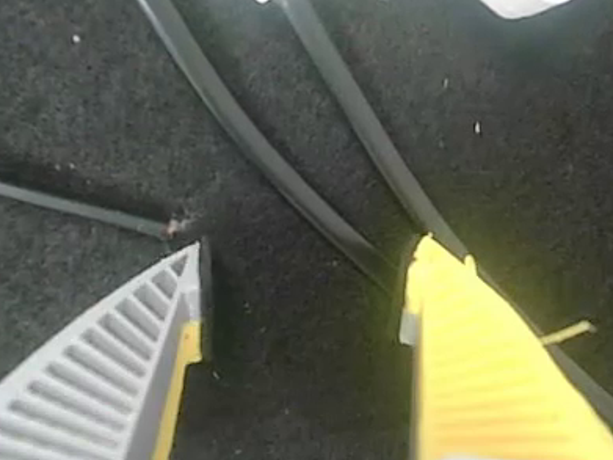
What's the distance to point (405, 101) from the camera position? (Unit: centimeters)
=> 11.8 centimeters
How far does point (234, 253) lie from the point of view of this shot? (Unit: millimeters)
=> 121 millimeters
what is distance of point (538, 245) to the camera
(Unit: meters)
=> 0.128 meters
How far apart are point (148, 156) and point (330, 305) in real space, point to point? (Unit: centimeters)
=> 4.0 centimeters
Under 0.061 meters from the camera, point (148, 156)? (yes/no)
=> no
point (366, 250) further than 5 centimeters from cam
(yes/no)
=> yes
